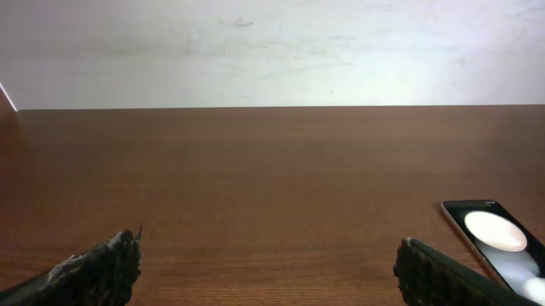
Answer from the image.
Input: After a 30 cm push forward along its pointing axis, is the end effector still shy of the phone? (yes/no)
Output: no
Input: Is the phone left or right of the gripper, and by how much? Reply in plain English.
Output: Something like 24.7 cm to the right.
